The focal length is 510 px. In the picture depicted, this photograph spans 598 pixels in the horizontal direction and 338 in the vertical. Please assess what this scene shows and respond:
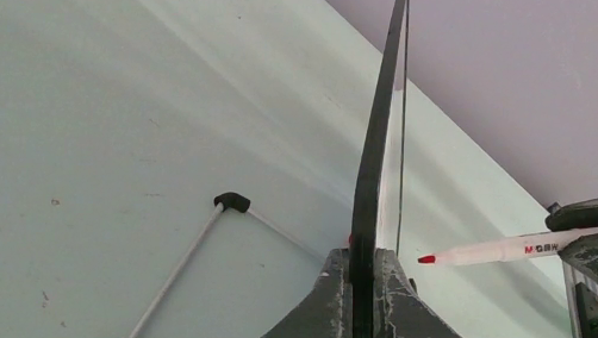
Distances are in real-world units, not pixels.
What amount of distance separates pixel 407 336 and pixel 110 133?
308 mm

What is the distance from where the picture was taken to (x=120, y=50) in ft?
1.364

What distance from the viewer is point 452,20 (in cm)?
76.2

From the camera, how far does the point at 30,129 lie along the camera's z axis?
319 mm

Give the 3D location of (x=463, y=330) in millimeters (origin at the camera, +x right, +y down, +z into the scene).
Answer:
(145, 142, 429)

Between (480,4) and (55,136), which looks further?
(480,4)

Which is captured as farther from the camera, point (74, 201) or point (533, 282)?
point (533, 282)

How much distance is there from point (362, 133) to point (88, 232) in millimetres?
336

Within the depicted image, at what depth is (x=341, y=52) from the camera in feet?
2.235

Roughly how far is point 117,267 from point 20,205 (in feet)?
0.184

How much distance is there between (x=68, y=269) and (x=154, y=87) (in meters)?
0.175

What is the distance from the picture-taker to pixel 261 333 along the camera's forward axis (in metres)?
0.310

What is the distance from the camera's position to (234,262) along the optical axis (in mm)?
337

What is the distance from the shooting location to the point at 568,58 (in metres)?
0.722

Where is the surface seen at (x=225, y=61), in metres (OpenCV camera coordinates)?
(-0.066, -0.099, 0.496)

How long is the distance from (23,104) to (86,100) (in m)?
0.039

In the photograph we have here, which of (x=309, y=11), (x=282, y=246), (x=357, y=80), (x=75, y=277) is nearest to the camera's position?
(x=75, y=277)

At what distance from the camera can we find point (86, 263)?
11.04 inches

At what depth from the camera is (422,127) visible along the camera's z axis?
2.235 ft

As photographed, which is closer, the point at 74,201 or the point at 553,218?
the point at 553,218

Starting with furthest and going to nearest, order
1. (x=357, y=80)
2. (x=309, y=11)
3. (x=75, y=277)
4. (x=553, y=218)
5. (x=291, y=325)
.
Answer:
(x=309, y=11) > (x=357, y=80) > (x=75, y=277) > (x=553, y=218) > (x=291, y=325)

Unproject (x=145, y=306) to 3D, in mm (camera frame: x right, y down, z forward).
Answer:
(-80, 73, 282)

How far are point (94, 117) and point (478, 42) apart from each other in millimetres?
596
